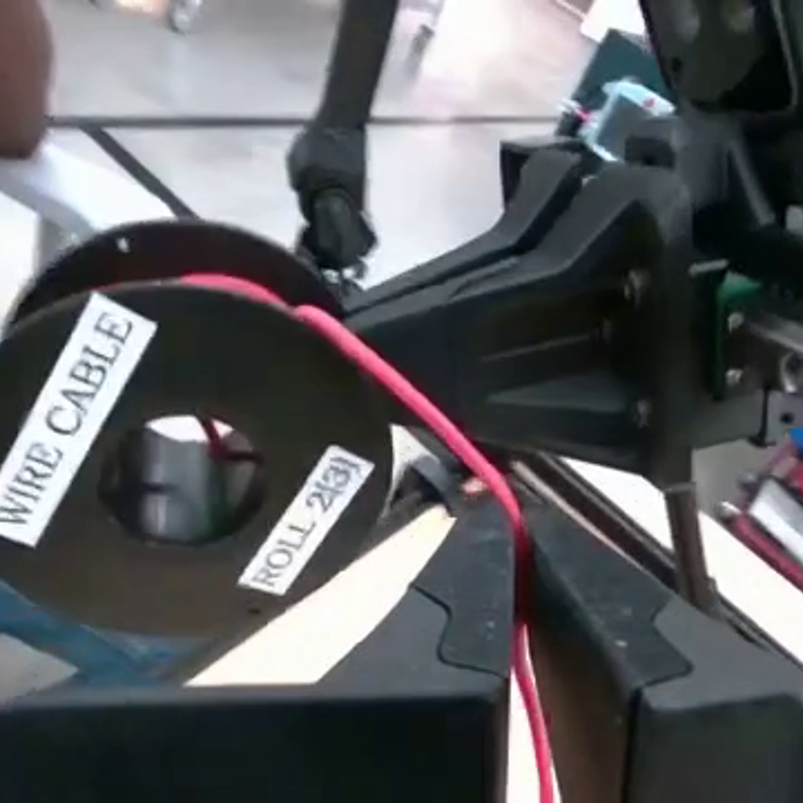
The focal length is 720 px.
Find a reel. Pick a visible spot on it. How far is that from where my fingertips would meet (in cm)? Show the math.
Where the fingertips would meet: at (519, 527), depth ≈ 10.9 cm
Reel: at (130, 349), depth ≈ 10.1 cm
Ahead = object depth - fingertip depth = 10.1 - 10.9 = -0.8 cm
Right of the fingertips ≈ -5.5 cm
Down from the fingertips ≈ -2.6 cm
Distance = √(ahead² + right² + down²) = √((-0.8)² + (-5.5)² + (-2.6)²) = 6.1 cm
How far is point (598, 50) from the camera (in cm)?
218.3
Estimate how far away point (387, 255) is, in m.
2.37
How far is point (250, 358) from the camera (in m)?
0.11
